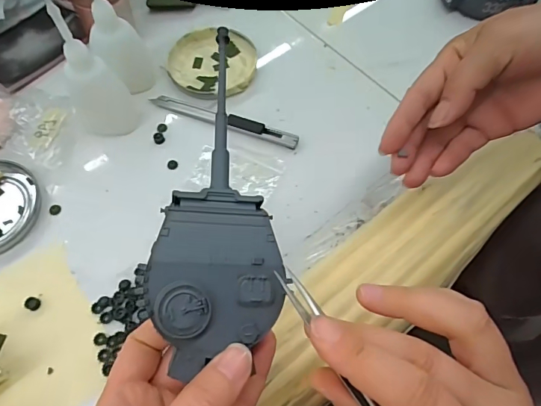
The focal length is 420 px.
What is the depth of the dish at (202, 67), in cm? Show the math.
Opposite edges: (166, 61), (257, 61)
Physical size across the line of sight ≈ 8.2 cm
Size in the image = 257 - 166 = 91 px
Distance from the camera = focal length × physical size / size in the image = 420 × 8.2 / 91 = 37.8 cm
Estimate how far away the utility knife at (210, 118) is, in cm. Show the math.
Opposite edges: (154, 97), (298, 143)
Physical size across the line of sight ≈ 12.5 cm
Size in the image = √((298 - 154)² + (143 - 97)²) = 151 px
Distance from the camera = focal length × physical size / size in the image = 420 × 12.5 / 151 = 34.8 cm
